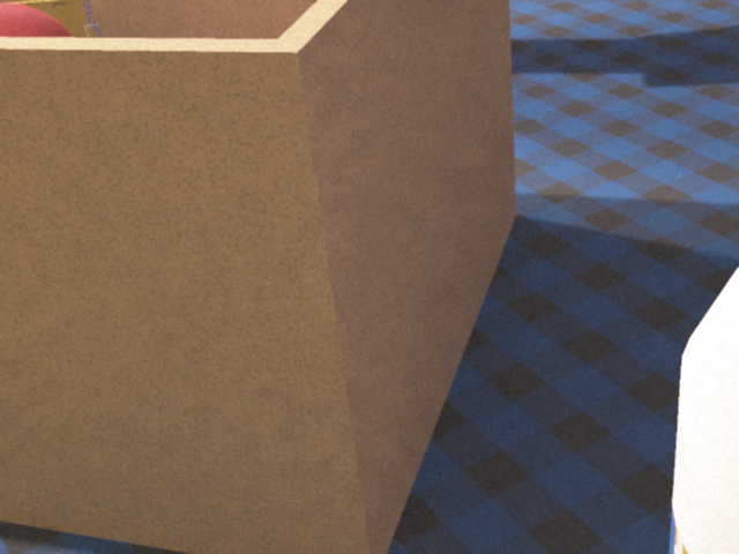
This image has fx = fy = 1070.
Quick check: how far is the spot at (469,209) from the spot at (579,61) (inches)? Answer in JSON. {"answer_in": 14.8}
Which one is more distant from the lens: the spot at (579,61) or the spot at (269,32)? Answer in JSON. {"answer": "spot at (579,61)"}
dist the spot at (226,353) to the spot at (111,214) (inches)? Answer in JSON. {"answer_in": 2.5}
